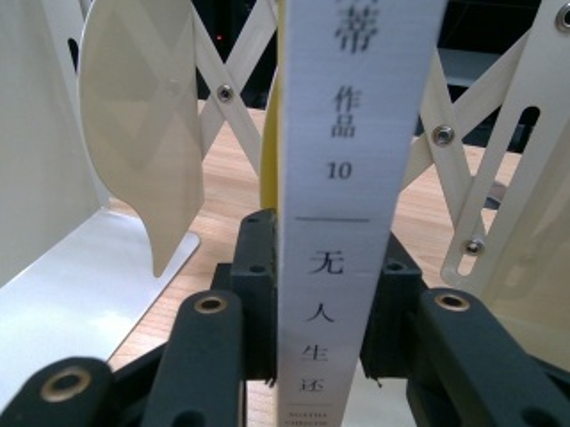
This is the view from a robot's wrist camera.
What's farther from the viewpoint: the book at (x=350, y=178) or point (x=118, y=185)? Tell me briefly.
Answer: Point (x=118, y=185), it's more distant.
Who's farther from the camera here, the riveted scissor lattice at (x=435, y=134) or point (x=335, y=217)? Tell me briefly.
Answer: The more distant is the riveted scissor lattice at (x=435, y=134).
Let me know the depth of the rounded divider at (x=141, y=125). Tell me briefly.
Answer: It's 0.167 m away.
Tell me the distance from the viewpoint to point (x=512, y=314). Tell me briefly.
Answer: I'd estimate 0.207 m.
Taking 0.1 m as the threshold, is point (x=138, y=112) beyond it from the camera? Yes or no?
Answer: yes
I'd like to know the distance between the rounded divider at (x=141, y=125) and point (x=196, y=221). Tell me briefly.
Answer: About 0.107 m, straight-line.
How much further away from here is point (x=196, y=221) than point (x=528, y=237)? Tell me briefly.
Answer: That's about 0.080 m.
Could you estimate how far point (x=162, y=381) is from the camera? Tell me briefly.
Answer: 0.051 m or so.
